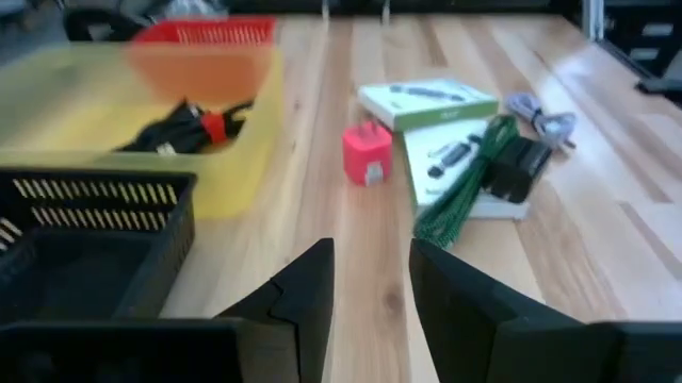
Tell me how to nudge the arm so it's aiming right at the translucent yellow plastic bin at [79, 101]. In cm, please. left 30.7, then up 2.3
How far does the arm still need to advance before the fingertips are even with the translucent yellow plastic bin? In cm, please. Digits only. 29.8
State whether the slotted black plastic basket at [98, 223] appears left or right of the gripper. left
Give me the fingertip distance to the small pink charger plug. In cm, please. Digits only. 17.1
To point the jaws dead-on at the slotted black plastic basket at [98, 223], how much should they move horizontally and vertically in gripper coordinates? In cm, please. left 18.8, then down 4.9
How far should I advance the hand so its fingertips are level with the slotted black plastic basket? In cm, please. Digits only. 12.8
